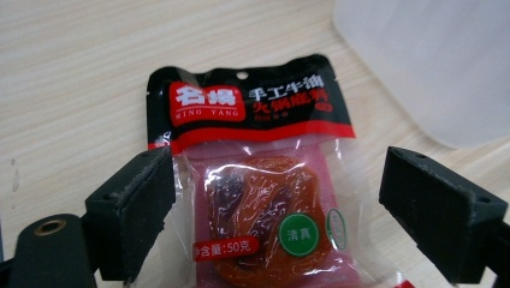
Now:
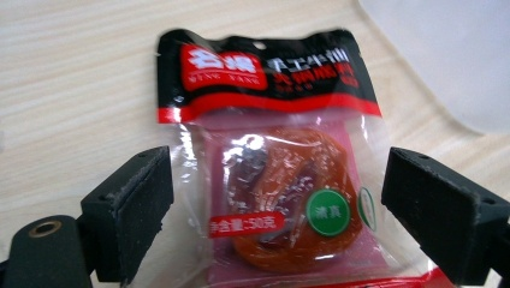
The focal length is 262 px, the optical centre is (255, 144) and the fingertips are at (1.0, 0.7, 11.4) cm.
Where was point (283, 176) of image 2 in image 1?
[258, 202]
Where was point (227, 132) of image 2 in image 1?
[209, 163]
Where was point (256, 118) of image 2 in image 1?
[235, 148]
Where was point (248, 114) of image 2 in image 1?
[228, 145]
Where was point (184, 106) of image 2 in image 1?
[171, 140]
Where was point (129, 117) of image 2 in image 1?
[126, 150]
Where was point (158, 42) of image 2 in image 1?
[148, 81]
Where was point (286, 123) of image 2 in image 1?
[263, 151]
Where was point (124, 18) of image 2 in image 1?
[120, 58]
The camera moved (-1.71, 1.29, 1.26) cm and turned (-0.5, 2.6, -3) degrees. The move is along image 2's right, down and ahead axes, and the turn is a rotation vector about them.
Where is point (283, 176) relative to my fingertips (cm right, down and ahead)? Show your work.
Same point in image 1: (258, 202)
Lens distortion: small
Corrected for the turn = (258, 202) rotated by (0.5, -2.6, 3) degrees = (243, 199)
Parallax in x = 243 - 283 = -40 px
Pixels from centre = 243 - 255 = -12 px
Depth = (focal length * move right - pixels from centre * move ahead) / parallax = (262 * (-1.71) - (-12) * 1.26) / (-40) = (-448.02 - (-15.12)) / (-40) = -432.9 / (-40) = 10.8 cm
Right of the camera = (x - centre x) * depth / focal length = (283 - 255) * 10.8 / 262 = 1.2 cm
Down from the camera = (y - centre y) * depth / focal length = (176 - 144) * 10.8 / 262 = 1.3 cm
From the fingertips = (right, down, depth) - fingertips = (1.2, 1.3, 10.8) - (1.0, 0.7, 11.4) = (0.2, 0.6, -0.6) cm
Between the fingers? yes
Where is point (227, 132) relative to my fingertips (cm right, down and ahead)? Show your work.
Same point in image 1: (209, 163)
Lens distortion: small
Corrected for the turn = (209, 163) rotated by (0.5, -2.6, 3) degrees = (196, 158)
Parallax in x = 196 - 227 = -31 px
Pixels from centre = 196 - 255 = -59 px
Depth = (focal length * move right - pixels from centre * move ahead) / parallax = (262 * (-1.71) - (-59) * 1.26) / (-31) = (-448.02 - (-74.34)) / (-31) = -373.68 / (-31) = 12.1 cm
Right of the camera = (x - centre x) * depth / focal length = (227 - 255) * 12.1 / 262 = -1.3 cm
Down from the camera = (y - centre y) * depth / focal length = (132 - 144) * 12.1 / 262 = -0.6 cm
From the fingertips = (right, down, depth) - fingertips = (-1.3, -0.6, 12.1) - (1.0, 0.7, 11.4) = (-2.3, -1.3, 0.7) cm
Between the fingers? maybe
